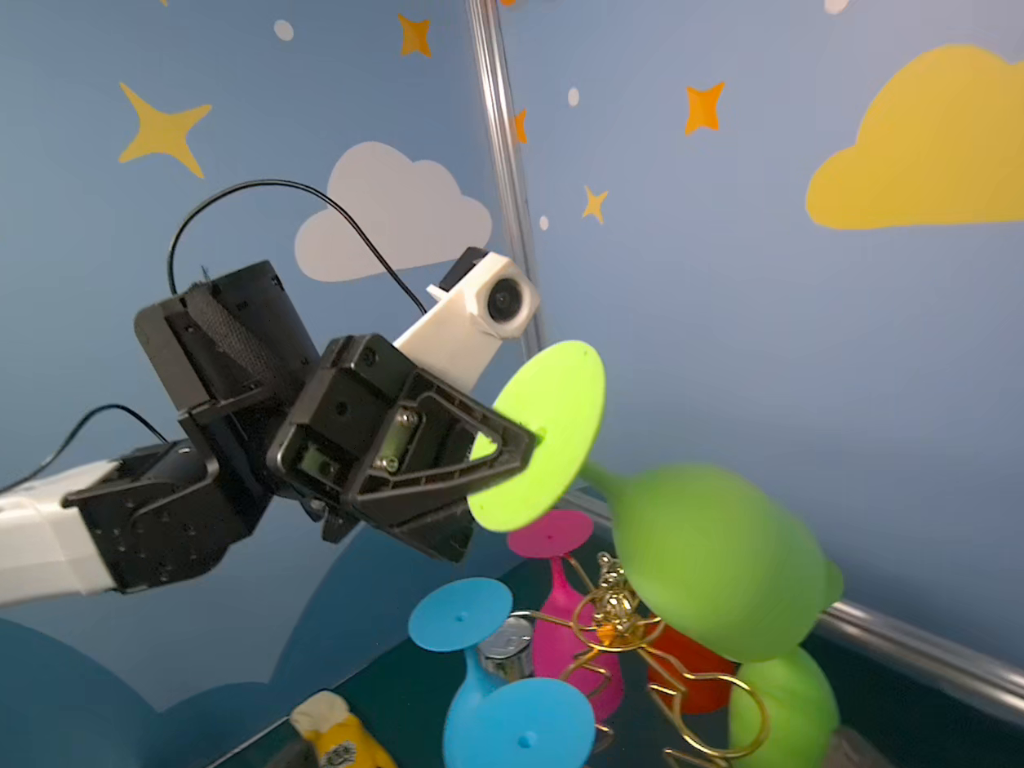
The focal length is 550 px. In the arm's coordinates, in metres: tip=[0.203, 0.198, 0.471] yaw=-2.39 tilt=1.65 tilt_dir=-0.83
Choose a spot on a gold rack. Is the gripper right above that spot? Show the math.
Gold rack: at (610, 614)
Spot straight below the gripper: below the image
Gap right in the image ~ 0.018 m
Gap up in the image ~ 0.245 m
Image right, in the arm's axes = (cos(yaw), sin(yaw)) = (cos(-2.39), sin(-2.39)) = (-0.731, -0.683)
Image up, in the arm's axes = (-sin(yaw), cos(yaw)) = (0.683, -0.731)
Move = gap right * image right + gap up * image up = 0.018 * (-0.731, -0.683) + 0.245 * (0.683, -0.731) = (0.154, -0.191) m
New position = tip + move = (0.203, 0.198) + (0.154, -0.191) = (0.357, 0.007) m
Distance to move = sqrt(0.154**2 + (-0.191)**2) = 0.245 m
Lined up (within 0.02 m)? 0.245 >= 0.02, so no
